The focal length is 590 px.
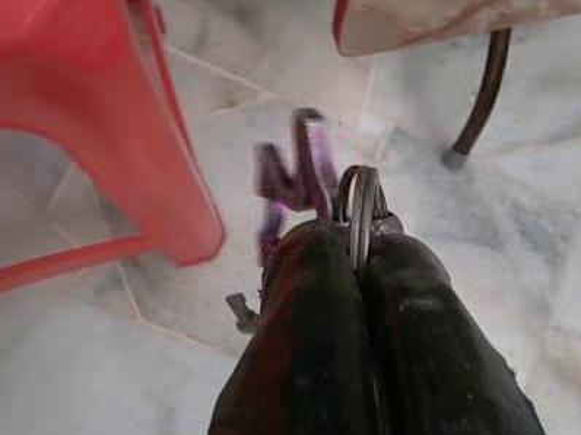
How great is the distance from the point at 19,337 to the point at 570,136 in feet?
2.361

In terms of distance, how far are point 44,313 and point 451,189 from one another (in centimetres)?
49.7

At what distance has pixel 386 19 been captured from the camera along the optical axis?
42.5 cm

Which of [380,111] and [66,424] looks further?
[380,111]

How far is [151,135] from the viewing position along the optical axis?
0.345 metres

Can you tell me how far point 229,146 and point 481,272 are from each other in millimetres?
343

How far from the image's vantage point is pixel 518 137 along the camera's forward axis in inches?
30.17

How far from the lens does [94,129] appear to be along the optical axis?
0.299 meters

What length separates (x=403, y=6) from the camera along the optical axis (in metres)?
0.413

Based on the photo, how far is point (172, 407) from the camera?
63.6 cm

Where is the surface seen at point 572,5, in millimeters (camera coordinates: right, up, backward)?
(235, 177, -483)

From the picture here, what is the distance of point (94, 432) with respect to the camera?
622mm

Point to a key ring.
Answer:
(356, 200)

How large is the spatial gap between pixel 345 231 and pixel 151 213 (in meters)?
0.379

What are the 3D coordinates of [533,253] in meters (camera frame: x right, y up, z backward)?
(0.308, -0.046, -0.734)

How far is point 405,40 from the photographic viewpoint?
0.465 meters

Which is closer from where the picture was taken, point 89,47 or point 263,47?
point 89,47

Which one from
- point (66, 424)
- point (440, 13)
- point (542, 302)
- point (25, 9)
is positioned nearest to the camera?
point (25, 9)
